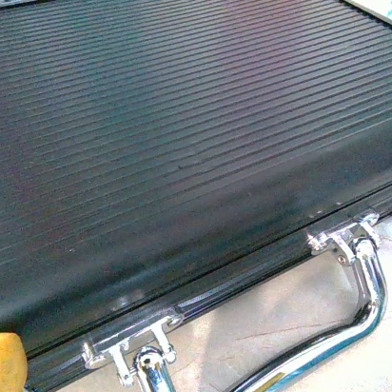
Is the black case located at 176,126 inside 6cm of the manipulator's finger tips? no
